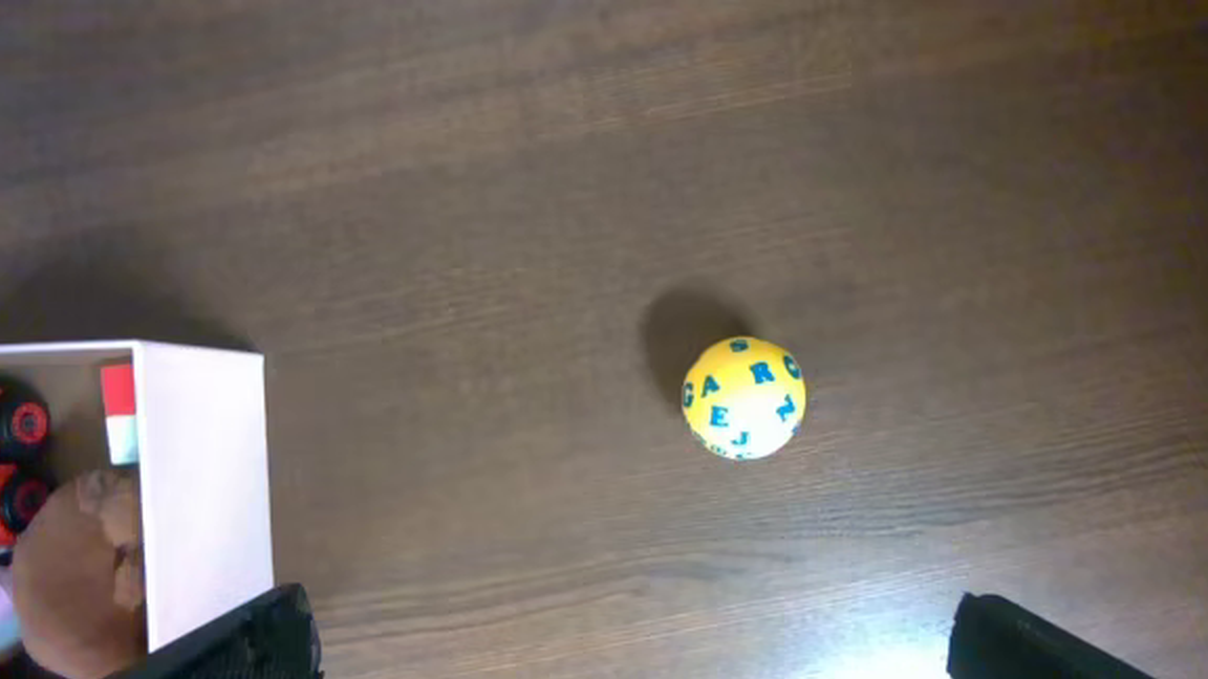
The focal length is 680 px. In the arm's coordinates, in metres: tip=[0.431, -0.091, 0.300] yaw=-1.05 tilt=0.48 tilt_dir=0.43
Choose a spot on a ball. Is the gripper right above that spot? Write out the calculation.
Ball: at (745, 397)
Spot straight below the gripper: (619, 461)
Gap right in the image ≈ 0.062 m
Gap up in the image ≈ 0.038 m
Image right, in the arm's axes = (cos(yaw), sin(yaw)) = (cos(-1.05), sin(-1.05)) = (0.498, -0.867)
Image up, in the arm's axes = (-sin(yaw), cos(yaw)) = (0.867, 0.498)
Move = gap right × image right + gap up × image up = 0.062 × (0.498, -0.867) + 0.038 × (0.867, 0.498) = (0.064, -0.035) m
Target = tip + move = (0.431, -0.091) + (0.064, -0.035) = (0.495, -0.126) m
Distance to move = √(0.064² + (-0.035)²) = 0.073 m
Lined up (within 0.02 m)? 0.073 ≥ 0.02, so no
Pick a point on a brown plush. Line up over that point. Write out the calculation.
Brown plush: at (78, 545)
Spot straight below the gripper: (619, 461)
Gap right in the image ≈ -0.261 m
Gap up in the image ≈ -0.037 m
Image right, in the arm's axes = (cos(yaw), sin(yaw)) = (cos(-1.05), sin(-1.05)) = (0.498, -0.867)
Image up, in the arm's axes = (-sin(yaw), cos(yaw)) = (0.867, 0.498)
Move = gap right × image right + gap up × image up = -0.261 × (0.498, -0.867) + (-0.037) × (0.867, 0.498) = (-0.162, 0.208) m
Target = tip + move = (0.431, -0.091) + (-0.162, 0.208) = (0.269, 0.117) m
Distance to move = √((-0.162)² + 0.208²) = 0.264 m
Lined up to begin with (within 0.02 m)? 0.264 ≥ 0.02, so no
